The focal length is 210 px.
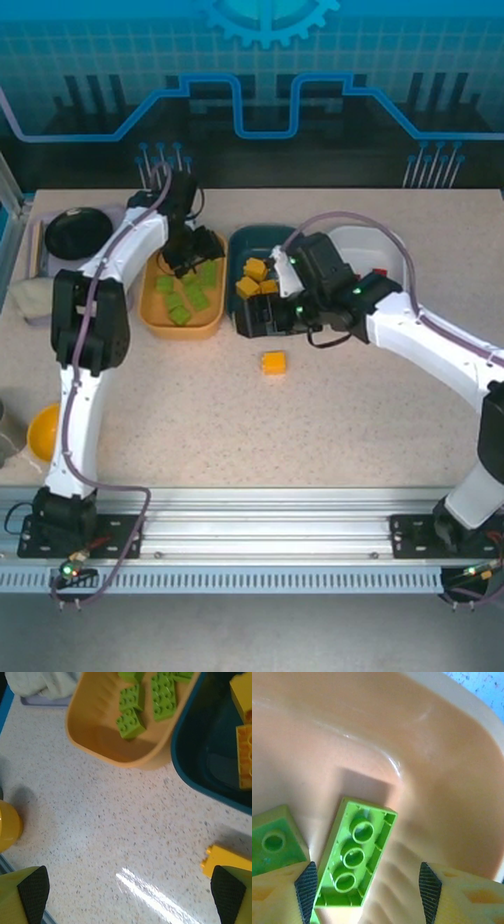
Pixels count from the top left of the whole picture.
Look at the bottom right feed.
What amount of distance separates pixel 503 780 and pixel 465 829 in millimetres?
30

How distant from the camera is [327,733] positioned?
0.100 m

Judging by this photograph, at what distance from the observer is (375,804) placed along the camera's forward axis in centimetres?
12.0

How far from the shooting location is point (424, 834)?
118mm

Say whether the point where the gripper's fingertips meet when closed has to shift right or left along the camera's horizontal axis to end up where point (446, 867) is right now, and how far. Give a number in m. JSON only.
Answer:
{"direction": "right", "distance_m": 0.032}

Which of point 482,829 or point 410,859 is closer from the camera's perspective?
point 482,829

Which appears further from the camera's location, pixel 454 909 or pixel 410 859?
pixel 410 859

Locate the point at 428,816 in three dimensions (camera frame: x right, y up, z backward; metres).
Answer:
(0.029, -0.011, -0.119)

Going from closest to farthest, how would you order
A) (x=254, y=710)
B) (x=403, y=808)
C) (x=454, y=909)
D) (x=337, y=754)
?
(x=454, y=909)
(x=254, y=710)
(x=337, y=754)
(x=403, y=808)

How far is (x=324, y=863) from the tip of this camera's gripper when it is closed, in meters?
0.034

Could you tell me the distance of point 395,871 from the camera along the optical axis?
0.445 ft

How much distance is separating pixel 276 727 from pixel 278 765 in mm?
18

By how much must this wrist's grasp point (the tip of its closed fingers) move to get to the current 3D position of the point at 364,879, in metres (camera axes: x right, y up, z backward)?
(-0.004, -0.016, -0.032)

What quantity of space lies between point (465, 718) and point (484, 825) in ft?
0.151

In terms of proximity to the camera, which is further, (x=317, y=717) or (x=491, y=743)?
(x=317, y=717)

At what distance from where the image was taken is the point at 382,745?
0.107 metres

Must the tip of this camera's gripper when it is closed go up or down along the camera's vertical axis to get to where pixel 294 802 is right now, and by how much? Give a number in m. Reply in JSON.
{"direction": "up", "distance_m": 0.032}

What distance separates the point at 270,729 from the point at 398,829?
91 millimetres

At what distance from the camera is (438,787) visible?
4.10 inches

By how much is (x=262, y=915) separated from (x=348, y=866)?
0.066 m

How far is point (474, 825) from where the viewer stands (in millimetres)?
92

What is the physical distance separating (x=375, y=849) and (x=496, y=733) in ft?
0.277

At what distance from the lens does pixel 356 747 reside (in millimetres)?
106

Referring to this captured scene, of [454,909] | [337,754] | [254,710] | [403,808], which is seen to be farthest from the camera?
[403,808]

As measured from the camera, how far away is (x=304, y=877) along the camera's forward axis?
7.7 cm

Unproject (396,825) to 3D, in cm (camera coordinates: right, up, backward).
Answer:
(1.2, -1.7, -13.1)

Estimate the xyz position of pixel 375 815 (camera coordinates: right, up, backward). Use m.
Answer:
(-0.001, -0.010, -0.116)
